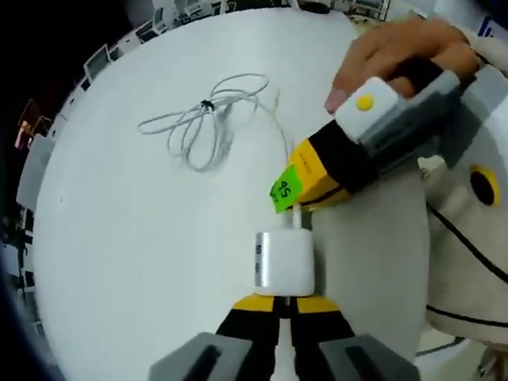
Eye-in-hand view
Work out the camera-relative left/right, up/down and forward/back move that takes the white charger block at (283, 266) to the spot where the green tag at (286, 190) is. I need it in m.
right: 0.002, up: 0.042 and forward: 0.023

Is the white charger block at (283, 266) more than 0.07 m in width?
No

